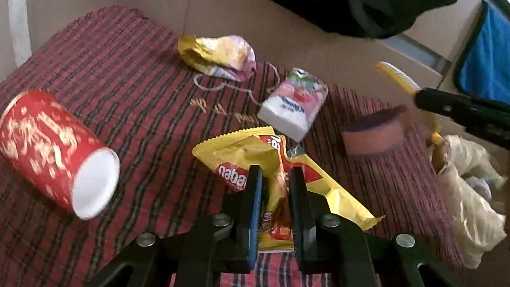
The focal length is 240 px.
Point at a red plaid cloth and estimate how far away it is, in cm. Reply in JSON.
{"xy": [135, 99], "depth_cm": 22.6}
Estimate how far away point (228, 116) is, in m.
0.255
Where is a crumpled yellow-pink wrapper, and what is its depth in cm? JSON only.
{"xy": [218, 53], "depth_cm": 29.9}
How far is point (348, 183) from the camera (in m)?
0.229
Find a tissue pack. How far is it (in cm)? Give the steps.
Location: (293, 104)
Edges: (274, 89), (316, 116)
Apparent size = √((316 − 274)² + (116 − 89)²) = 50 px
Physical size ≈ 5.5 cm
Distance = focal length × physical size ÷ apparent size = 240 × 5.5 ÷ 50 = 26.4 cm
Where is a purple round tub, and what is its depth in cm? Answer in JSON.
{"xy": [373, 132], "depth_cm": 23.8}
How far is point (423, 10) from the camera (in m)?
0.259
